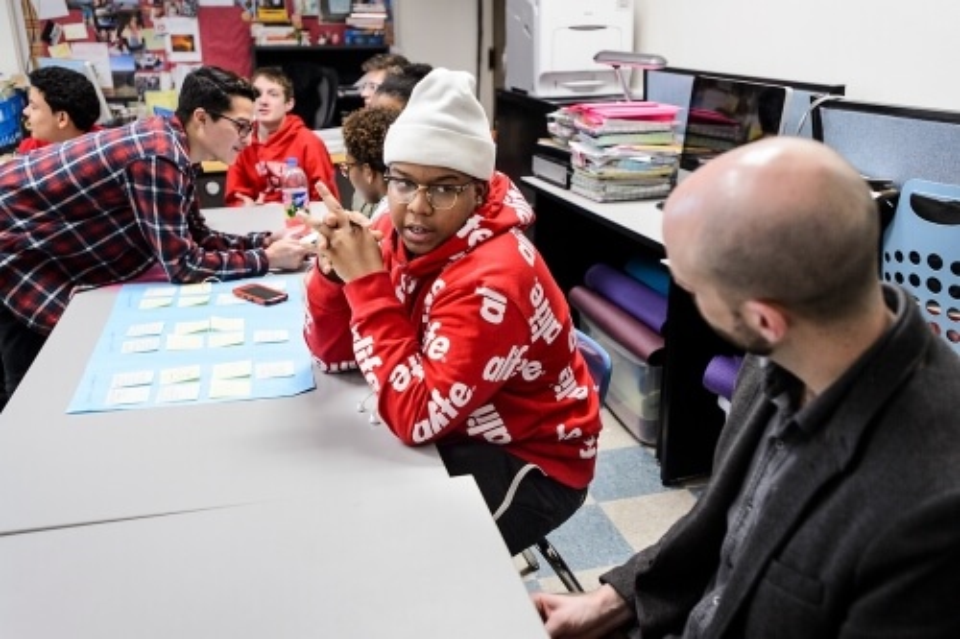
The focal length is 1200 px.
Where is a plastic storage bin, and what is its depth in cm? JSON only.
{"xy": [630, 386], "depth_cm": 339.0}
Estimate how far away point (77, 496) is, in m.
2.052
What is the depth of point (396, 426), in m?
2.169
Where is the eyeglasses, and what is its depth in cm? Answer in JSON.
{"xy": [431, 190], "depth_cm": 225.9}
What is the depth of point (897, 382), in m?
1.734
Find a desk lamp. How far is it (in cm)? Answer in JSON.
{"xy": [628, 62], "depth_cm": 355.0}
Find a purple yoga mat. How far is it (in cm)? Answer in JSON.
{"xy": [619, 325], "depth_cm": 338.9}
